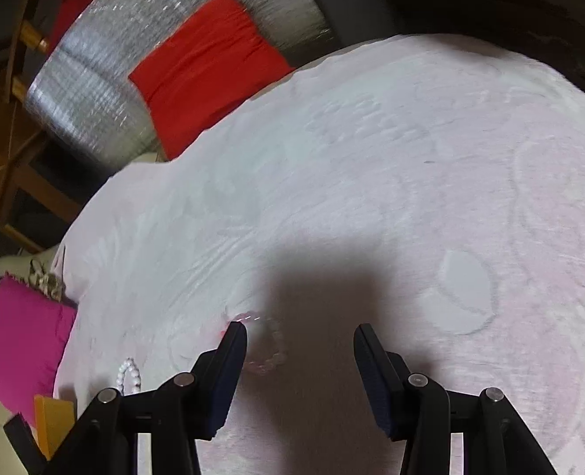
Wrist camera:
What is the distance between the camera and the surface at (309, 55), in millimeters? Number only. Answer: 733
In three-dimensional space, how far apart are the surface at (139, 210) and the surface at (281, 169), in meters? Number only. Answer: 0.350
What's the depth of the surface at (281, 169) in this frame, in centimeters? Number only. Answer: 27.2
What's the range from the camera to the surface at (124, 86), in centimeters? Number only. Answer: 68.2
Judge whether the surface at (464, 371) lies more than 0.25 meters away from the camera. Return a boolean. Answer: False
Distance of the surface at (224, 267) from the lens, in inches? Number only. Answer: 9.2
